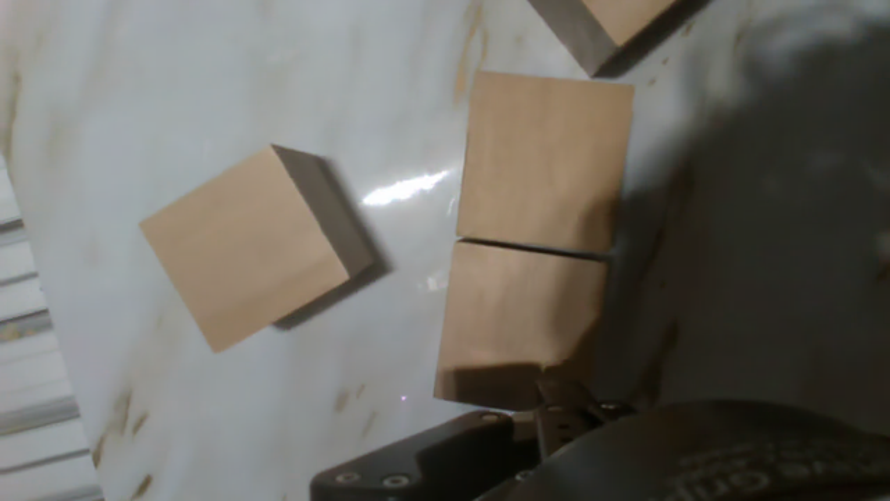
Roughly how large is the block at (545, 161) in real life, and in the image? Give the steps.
Actual span ≈ 6.0 cm
Edges: (536, 246), (554, 80)
Span in pixels = √((554 − 536)² + (246 − 80)²) = 167 px
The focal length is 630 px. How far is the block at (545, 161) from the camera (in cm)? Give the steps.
Distance from the camera = focal length × actual span ÷ span in pixels = 630 × 6.0 ÷ 167 = 22.6 cm
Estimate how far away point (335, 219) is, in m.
0.264
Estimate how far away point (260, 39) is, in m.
0.290
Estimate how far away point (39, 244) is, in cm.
30.4
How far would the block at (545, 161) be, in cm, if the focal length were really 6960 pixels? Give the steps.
Distance from the camera = focal length × actual span ÷ span in pixels = 6960 × 6.0 ÷ 167 = 250.1 cm
